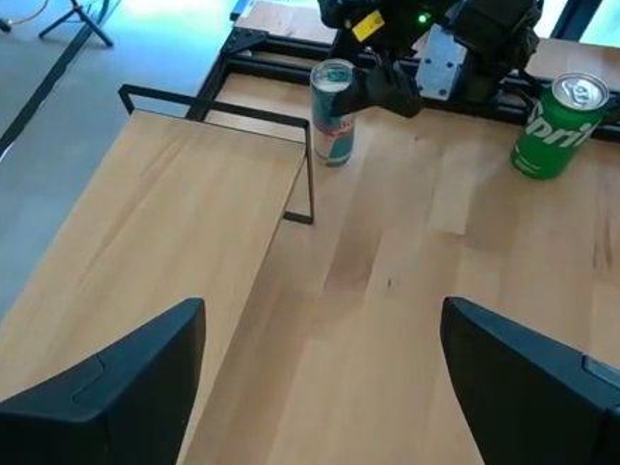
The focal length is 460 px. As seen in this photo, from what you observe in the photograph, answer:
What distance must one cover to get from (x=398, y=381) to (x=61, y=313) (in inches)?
13.08

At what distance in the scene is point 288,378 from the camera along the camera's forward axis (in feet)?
1.588

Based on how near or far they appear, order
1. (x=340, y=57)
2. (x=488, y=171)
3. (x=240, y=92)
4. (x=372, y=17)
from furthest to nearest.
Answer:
(x=240, y=92) → (x=488, y=171) → (x=340, y=57) → (x=372, y=17)

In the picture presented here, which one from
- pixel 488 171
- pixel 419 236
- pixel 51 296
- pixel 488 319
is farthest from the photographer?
pixel 488 171

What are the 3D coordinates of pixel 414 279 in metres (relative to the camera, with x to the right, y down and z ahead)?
(0.119, 0.054, 0.534)

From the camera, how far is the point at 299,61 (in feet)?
2.328

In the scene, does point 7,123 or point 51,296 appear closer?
point 51,296

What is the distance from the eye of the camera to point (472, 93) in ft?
2.054

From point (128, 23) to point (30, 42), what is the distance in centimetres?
47.9

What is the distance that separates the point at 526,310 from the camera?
512 mm

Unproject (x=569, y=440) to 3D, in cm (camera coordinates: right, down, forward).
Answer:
(3.7, 2.9, 6.7)

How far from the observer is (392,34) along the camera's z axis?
44.3 cm

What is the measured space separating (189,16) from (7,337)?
2.113 meters

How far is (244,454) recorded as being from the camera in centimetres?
44.9

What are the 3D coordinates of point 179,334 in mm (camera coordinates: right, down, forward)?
(-25, 19, 84)

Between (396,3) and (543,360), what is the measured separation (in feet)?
1.366

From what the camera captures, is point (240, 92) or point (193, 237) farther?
point (240, 92)

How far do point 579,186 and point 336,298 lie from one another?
0.336m

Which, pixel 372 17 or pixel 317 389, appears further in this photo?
pixel 317 389

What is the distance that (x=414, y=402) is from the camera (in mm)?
469

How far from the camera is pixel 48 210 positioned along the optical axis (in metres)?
1.597

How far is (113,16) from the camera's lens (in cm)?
214.0

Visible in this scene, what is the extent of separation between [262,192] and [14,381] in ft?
0.850
